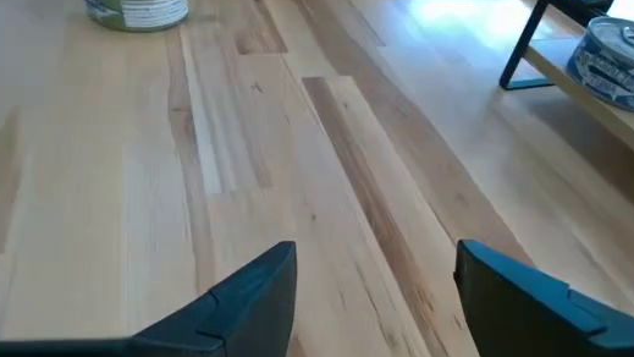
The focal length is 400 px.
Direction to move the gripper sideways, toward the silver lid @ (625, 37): right.
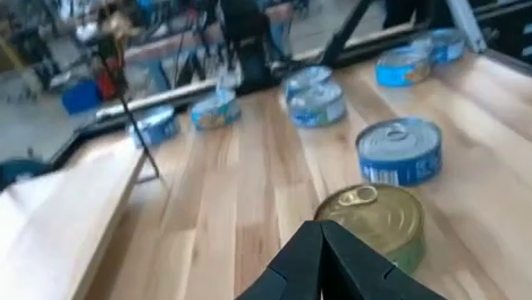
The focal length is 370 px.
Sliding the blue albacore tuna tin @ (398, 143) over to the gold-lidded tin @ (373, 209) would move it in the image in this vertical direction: down.
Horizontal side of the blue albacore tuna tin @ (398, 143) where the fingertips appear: left
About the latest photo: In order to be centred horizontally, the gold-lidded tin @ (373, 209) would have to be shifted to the left.
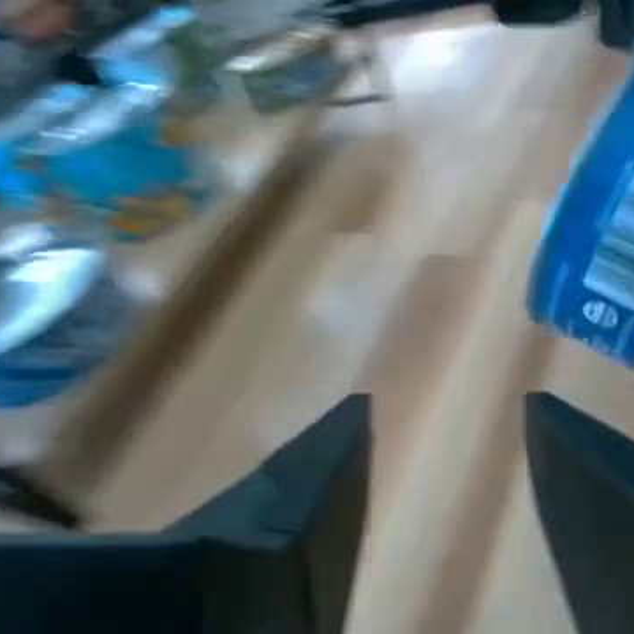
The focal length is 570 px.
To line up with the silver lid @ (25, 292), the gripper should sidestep left.
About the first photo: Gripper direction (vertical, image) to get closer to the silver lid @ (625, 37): up.
